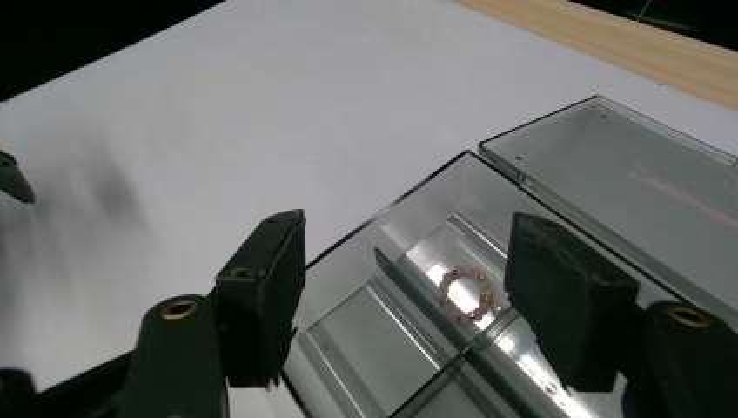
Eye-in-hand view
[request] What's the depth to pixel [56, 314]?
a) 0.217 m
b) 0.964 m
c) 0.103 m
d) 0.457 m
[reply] a
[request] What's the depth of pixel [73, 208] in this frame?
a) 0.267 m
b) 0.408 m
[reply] a
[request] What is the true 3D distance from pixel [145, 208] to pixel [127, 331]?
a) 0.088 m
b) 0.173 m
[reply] a
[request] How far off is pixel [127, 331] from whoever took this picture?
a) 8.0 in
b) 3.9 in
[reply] a
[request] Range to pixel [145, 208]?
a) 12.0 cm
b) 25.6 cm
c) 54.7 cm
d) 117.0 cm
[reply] b
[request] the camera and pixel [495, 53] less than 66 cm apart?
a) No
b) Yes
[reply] b
